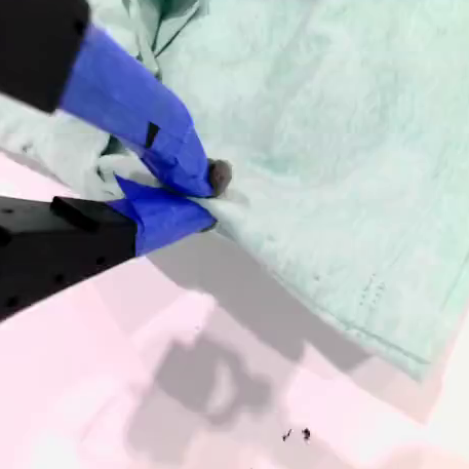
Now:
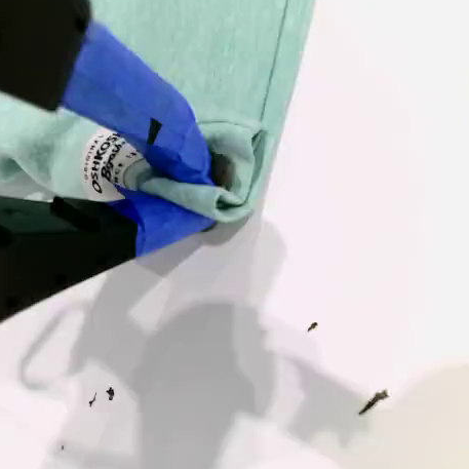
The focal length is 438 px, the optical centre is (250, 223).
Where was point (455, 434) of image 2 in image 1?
out of view
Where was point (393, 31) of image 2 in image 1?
out of view
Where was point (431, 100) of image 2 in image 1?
out of view
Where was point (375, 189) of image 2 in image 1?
out of view
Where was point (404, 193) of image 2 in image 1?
out of view
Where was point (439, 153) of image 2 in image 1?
out of view
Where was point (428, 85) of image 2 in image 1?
out of view
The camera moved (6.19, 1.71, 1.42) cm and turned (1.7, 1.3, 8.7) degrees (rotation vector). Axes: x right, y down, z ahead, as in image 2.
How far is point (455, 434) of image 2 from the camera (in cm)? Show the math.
In image 1: out of view, so can't triangulate
Depth ≈ 8.1 cm
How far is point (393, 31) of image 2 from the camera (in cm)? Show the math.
In image 1: out of view, so can't triangulate
Depth ≈ 9.7 cm
